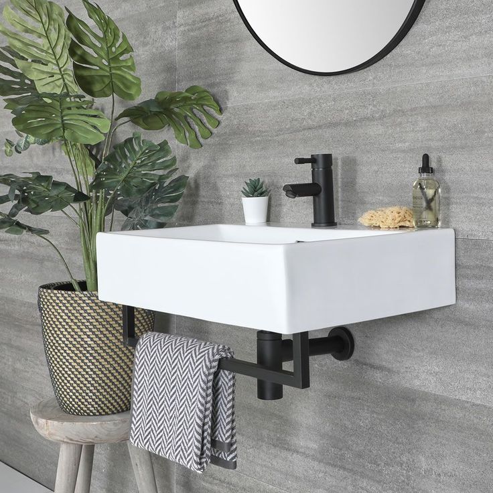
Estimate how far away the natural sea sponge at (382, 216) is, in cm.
136.2
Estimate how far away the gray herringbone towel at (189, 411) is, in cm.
139.6
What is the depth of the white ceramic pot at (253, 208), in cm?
167.3
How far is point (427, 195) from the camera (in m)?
1.328
